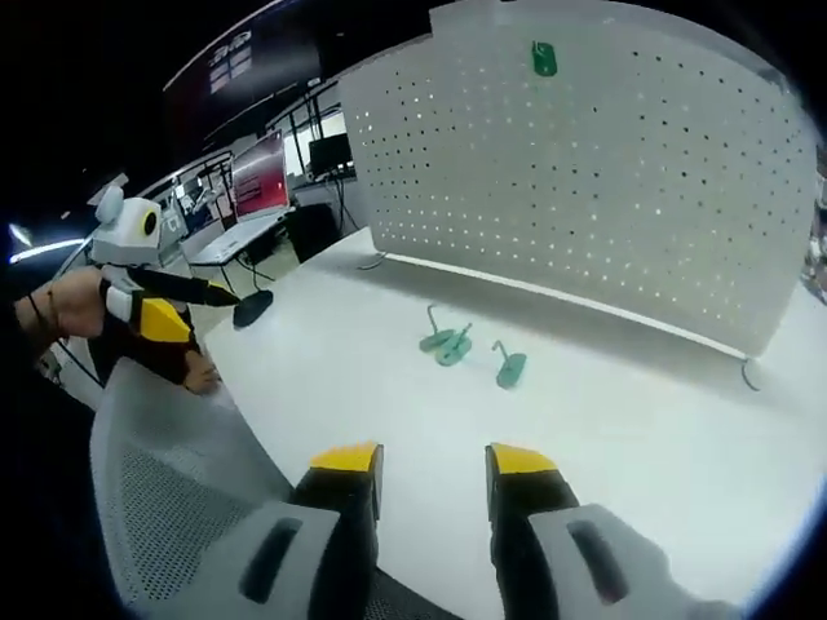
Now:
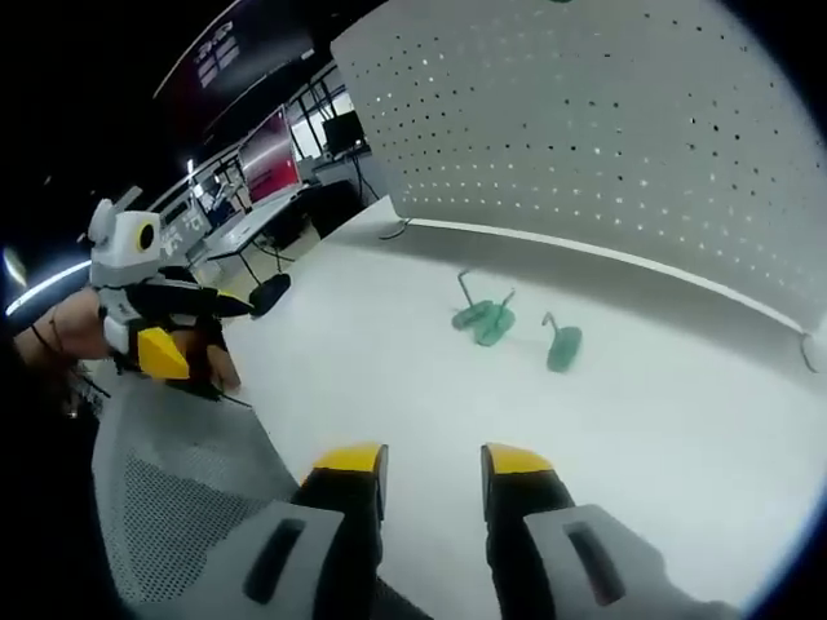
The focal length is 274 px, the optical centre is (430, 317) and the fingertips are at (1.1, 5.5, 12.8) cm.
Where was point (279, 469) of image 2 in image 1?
[270, 472]
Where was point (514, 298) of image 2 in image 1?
[471, 328]
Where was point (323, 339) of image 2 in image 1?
[305, 354]
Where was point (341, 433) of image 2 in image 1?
[323, 438]
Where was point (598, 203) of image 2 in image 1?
[551, 252]
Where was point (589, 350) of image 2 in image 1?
[534, 373]
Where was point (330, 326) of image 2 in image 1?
[311, 343]
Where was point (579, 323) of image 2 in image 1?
[525, 350]
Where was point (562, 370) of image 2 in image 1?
[510, 388]
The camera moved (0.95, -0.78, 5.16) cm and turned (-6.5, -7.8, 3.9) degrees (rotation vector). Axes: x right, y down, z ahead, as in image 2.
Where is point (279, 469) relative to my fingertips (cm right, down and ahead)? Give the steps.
Same point in image 1: (270, 472)
Lens distortion: too large to triangulate
Depth by eye: about 20.0 cm
Right of the camera: about -14.2 cm
Down from the camera: about 14.4 cm
From the fingertips = (right, down, depth) - fingertips = (-14.2, 14.4, 20.0) - (1.1, 5.5, 12.8) = (-15.3, 8.9, 7.2) cm
Is that point where the fingertips would close? no
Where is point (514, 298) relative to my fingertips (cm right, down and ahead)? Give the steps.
Same point in image 1: (471, 328)
Lens distortion: small
With the camera's turn undone = (471, 328) rotated by (6.5, 7.8, -3.9) degrees = (510, 292)
Shift in y = 292 - 298 = -6 px, too small to triangulate
Depth by eye: about 27.0 cm
Right of the camera: about 8.5 cm
Down from the camera: about -2.0 cm
From the fingertips = (right, down, depth) - fingertips = (8.5, -2.0, 27.0) - (1.1, 5.5, 12.8) = (7.4, -7.5, 14.2) cm
Is that point where the fingertips would close? no
